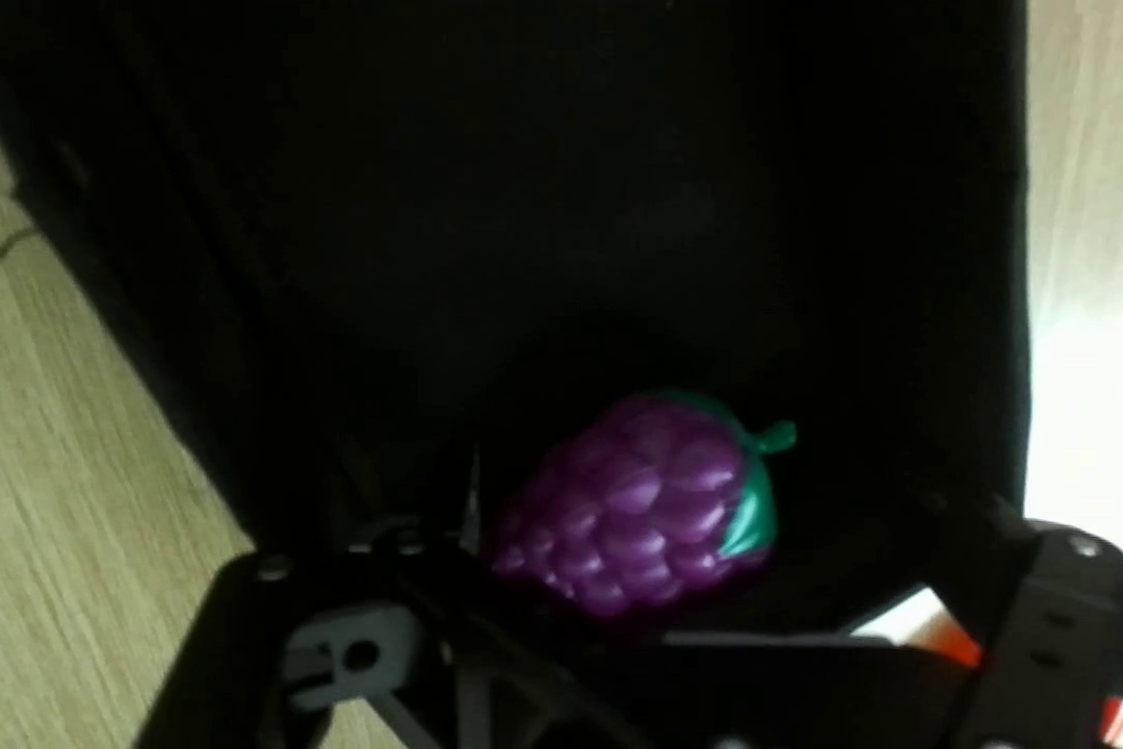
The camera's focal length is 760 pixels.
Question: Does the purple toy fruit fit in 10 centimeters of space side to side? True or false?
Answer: True

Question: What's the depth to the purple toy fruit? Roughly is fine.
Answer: The purple toy fruit sits about 17 centimeters away.

